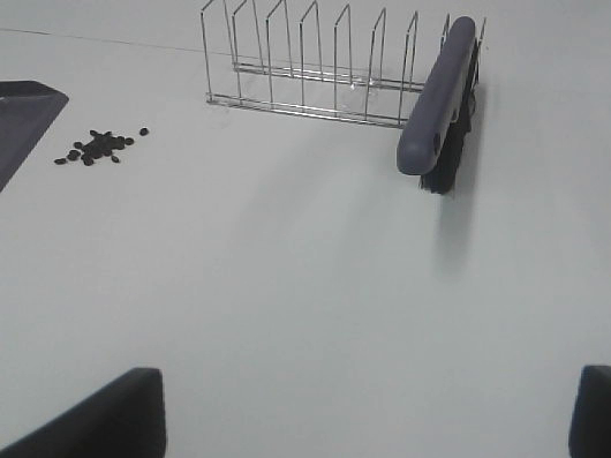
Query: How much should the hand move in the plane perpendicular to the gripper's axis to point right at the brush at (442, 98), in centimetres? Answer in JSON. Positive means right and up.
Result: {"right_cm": 6.5, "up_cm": 2.6}
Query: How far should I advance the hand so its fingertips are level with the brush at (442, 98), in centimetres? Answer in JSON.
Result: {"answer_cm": 37.0}
